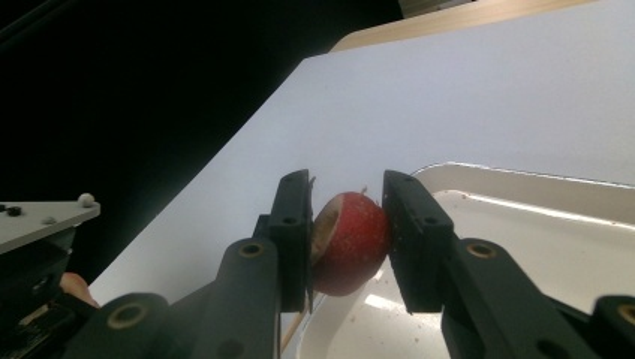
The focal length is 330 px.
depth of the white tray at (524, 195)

169 millimeters

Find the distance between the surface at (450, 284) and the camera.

69 millimeters

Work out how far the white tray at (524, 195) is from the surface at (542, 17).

198 millimeters

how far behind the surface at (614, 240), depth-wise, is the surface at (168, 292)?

161 millimeters

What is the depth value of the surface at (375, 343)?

165 millimeters

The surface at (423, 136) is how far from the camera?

255 millimeters

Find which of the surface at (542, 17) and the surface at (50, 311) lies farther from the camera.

the surface at (542, 17)

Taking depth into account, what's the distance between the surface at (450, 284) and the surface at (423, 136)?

202 millimeters

